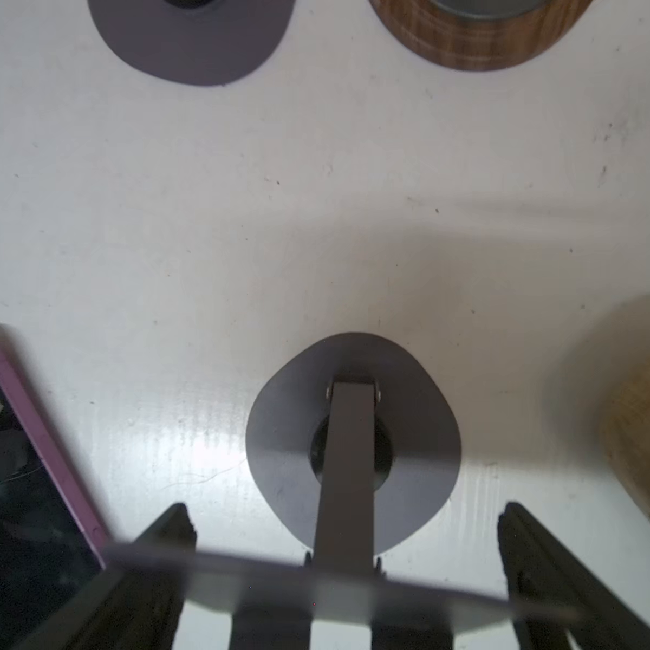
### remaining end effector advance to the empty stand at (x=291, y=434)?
About 5.0 cm.

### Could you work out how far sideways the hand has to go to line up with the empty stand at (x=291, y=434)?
Left: 2.0 cm.

